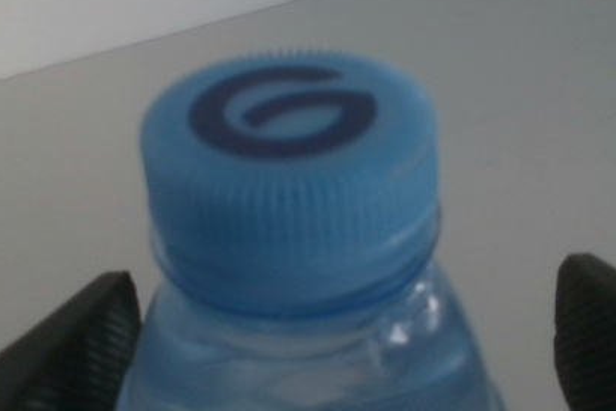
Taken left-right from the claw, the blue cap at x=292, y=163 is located 2.2 cm left.
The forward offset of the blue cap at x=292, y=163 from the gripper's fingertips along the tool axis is 20.7 cm.
